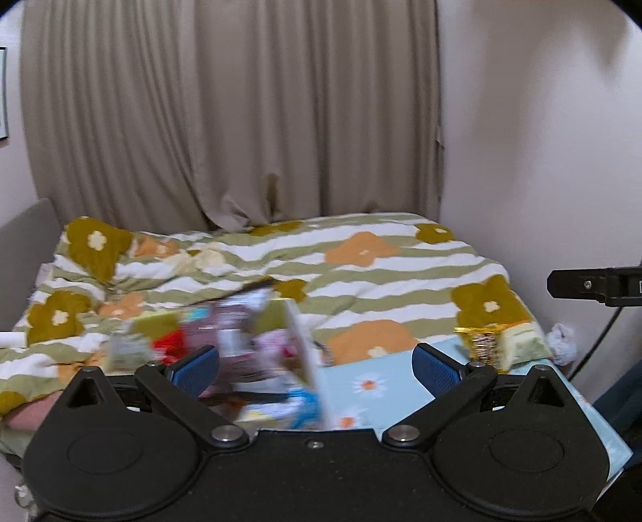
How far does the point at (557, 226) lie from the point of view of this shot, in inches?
30.5 inches.
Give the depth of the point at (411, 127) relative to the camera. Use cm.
131.7 centimeters.
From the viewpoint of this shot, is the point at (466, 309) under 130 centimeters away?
Yes.
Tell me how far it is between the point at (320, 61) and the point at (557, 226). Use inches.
47.6 inches.
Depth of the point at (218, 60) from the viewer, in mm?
972 millimeters.
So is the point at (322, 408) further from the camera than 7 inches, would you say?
Yes.
